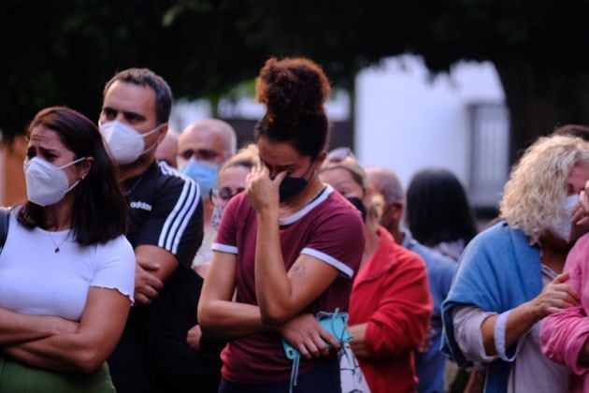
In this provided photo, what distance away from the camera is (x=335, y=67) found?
25.5m

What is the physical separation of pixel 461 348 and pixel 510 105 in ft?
49.7

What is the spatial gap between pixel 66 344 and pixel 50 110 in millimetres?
1072

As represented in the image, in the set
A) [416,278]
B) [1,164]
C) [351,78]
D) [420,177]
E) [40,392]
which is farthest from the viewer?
[1,164]

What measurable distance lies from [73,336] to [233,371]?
3.63 feet

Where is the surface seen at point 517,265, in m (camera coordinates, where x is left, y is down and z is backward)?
(-0.85, 0.26, -9.82)

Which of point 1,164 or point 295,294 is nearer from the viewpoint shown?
point 295,294

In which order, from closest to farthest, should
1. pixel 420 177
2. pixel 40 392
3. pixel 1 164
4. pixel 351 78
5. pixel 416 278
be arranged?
pixel 40 392 → pixel 416 278 → pixel 420 177 → pixel 351 78 → pixel 1 164

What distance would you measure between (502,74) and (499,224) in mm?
14730

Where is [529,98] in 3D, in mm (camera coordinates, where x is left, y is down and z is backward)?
(-2236, -929, -24500)

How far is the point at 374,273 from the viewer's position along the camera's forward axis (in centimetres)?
1225

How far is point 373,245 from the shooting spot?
12586 mm

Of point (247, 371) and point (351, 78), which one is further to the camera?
point (351, 78)

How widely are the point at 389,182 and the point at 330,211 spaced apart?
5.20 m

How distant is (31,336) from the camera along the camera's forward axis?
8.72m

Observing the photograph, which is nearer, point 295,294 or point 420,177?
point 295,294

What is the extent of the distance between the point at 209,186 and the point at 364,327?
224 cm

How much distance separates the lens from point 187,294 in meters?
10.8

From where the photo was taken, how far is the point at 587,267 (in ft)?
29.4

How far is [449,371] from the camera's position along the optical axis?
49.7 ft

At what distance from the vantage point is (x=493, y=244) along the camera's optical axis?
32.7 feet

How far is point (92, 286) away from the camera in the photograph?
8953mm

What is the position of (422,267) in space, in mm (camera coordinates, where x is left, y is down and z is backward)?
(-617, 341, -12461)
